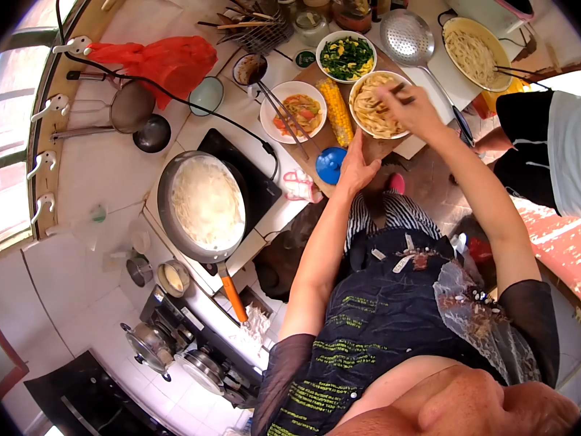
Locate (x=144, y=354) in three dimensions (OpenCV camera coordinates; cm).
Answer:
(-64.9, 58.6, 69.0)

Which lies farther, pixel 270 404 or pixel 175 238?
pixel 175 238

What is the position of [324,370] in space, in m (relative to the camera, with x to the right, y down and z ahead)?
(0.036, 0.160, 0.195)

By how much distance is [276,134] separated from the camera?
0.517m

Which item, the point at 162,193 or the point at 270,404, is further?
the point at 162,193

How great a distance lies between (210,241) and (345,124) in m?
0.500

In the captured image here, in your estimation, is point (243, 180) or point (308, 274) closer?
point (308, 274)

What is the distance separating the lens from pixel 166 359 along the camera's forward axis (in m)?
0.728

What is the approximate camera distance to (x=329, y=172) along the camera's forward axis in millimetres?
535

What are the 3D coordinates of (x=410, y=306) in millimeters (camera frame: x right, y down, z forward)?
(139, 102, 217)

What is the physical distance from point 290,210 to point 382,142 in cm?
31.2

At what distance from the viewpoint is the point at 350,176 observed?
1.399 feet

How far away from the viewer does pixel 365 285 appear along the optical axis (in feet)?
0.913

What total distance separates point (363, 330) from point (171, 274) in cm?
88.8

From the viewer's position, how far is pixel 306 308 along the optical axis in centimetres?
31.2

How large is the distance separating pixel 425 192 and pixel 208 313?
134.5 centimetres

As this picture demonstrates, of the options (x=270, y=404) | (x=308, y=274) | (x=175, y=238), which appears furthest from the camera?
(x=175, y=238)

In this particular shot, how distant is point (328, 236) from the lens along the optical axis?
1.274 feet

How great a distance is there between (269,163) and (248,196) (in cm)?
10.6

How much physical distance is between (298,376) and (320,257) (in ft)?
0.676

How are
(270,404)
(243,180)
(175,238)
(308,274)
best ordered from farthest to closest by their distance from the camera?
(175,238), (243,180), (308,274), (270,404)

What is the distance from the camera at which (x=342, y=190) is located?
0.421 metres

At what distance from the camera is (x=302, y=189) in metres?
0.552
